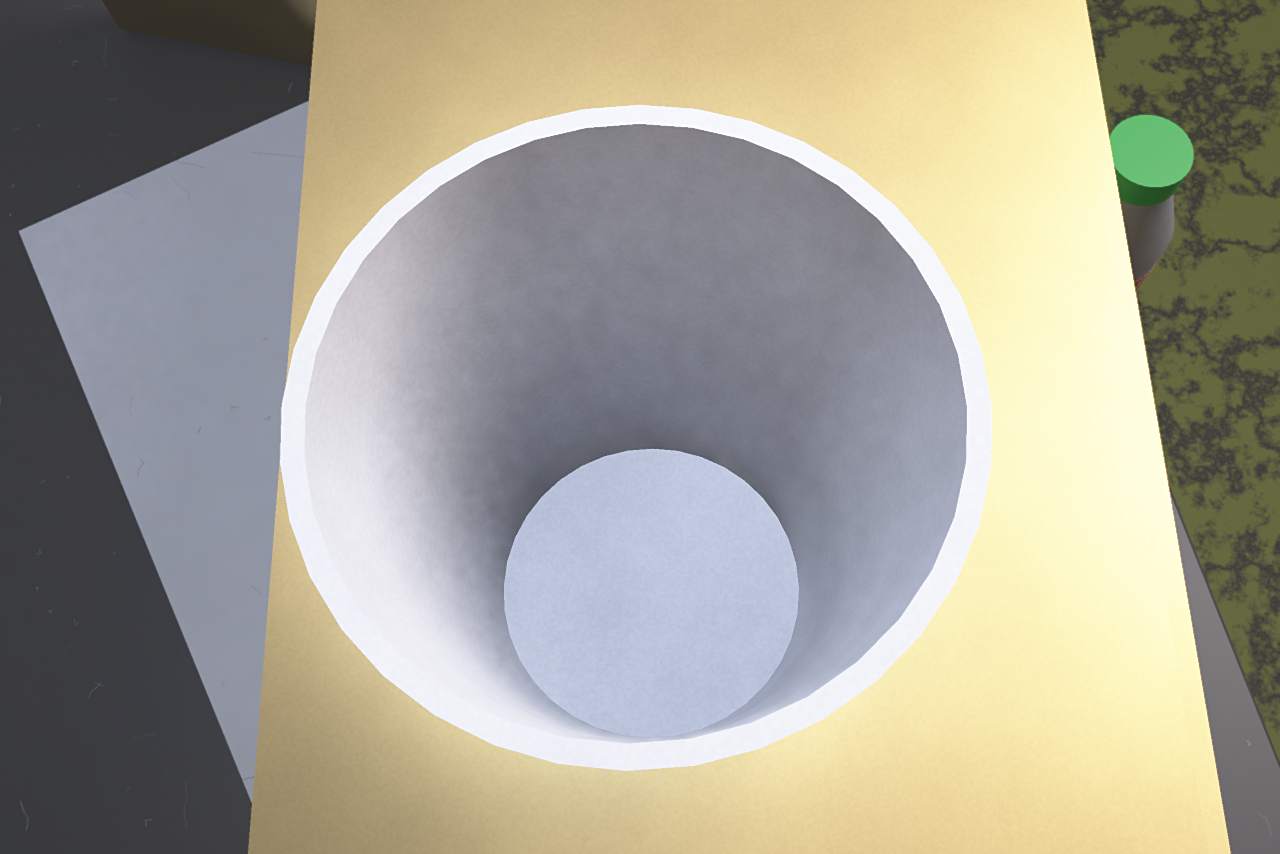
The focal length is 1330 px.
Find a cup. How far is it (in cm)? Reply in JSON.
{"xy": [636, 437], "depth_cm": 25.8}
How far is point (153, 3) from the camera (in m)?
0.660
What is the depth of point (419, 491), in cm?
20.8
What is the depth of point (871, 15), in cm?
30.2
